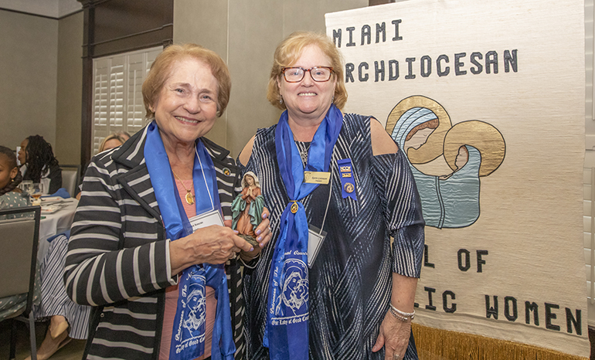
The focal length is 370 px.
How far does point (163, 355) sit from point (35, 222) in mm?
1723

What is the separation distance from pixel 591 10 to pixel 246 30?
2.73 meters

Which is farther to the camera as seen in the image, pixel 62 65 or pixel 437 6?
pixel 62 65

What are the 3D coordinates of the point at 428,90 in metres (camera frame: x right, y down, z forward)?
(0.75, -0.51, 2.10)

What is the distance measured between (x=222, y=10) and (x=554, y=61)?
241 centimetres

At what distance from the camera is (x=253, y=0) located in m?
3.21

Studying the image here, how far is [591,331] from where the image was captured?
9.53 feet

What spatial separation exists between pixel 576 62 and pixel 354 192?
133 cm

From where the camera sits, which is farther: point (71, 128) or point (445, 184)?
point (71, 128)

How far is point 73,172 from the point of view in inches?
203

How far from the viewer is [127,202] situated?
1096 mm

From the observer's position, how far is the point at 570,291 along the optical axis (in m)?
1.79

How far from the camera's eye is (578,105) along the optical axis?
5.78 feet

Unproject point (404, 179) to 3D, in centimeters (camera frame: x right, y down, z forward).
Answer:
(41, 0, 140)

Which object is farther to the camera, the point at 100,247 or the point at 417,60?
the point at 417,60

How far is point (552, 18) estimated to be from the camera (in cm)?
179

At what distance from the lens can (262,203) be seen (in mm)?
1260

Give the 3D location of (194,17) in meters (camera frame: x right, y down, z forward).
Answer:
(-0.91, -1.44, 3.26)

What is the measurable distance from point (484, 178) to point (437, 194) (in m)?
0.25

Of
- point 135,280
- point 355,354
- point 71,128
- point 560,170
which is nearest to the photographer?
point 135,280

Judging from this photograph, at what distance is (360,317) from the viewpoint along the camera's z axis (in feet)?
4.40

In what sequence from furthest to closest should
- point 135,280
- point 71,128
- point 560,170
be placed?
point 71,128
point 560,170
point 135,280

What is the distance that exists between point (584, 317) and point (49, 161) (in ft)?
17.3
